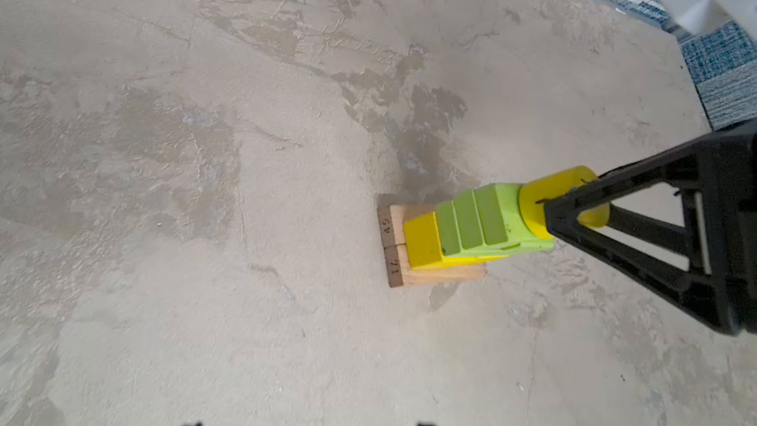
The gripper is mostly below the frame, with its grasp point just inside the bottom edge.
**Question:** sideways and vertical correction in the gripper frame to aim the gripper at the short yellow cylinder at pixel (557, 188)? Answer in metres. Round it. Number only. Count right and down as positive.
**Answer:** 0.13, 0.04

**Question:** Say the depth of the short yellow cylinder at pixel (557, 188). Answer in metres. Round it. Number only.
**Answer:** 0.24

